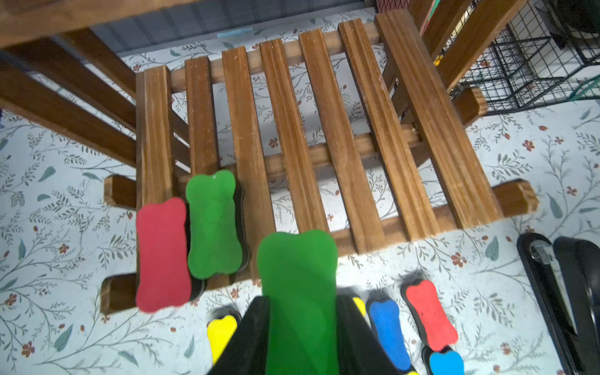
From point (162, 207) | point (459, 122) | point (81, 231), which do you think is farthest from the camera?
point (81, 231)

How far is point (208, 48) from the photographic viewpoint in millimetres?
407

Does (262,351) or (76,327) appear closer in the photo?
(262,351)

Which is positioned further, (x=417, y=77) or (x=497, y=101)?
(x=497, y=101)

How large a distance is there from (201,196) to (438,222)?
0.180 meters

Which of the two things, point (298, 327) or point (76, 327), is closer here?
point (298, 327)

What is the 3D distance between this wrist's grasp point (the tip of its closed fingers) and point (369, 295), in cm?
22.5

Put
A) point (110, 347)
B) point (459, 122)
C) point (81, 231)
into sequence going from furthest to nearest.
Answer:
1. point (81, 231)
2. point (110, 347)
3. point (459, 122)

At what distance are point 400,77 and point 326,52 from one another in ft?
0.235

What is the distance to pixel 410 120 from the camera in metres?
0.193

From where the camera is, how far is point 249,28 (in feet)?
1.359

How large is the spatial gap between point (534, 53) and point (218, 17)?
54.2cm

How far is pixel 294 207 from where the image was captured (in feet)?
0.554

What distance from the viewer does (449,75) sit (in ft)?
0.592

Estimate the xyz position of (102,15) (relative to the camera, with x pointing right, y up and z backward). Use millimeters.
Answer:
(-79, 65, -85)

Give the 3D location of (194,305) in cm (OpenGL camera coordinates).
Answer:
(-14.7, -15.4, -29.3)

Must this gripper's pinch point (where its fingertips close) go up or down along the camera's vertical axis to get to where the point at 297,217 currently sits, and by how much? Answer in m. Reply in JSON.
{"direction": "up", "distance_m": 0.028}

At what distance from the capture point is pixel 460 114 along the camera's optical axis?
0.179 m

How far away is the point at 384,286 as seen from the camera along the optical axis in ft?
0.930

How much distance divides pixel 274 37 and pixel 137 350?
1.699 ft

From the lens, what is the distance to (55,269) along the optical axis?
31.7cm

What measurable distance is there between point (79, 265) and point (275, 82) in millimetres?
390

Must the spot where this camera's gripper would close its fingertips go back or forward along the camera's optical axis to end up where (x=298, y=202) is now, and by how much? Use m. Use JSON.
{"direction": "forward", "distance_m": 0.074}

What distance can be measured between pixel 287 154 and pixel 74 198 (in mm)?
399

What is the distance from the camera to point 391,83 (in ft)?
0.679

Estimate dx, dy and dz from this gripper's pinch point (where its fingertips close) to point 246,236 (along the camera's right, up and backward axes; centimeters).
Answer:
(-4.1, 1.5, -6.6)

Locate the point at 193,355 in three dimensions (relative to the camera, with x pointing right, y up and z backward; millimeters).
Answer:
(-139, -207, -277)
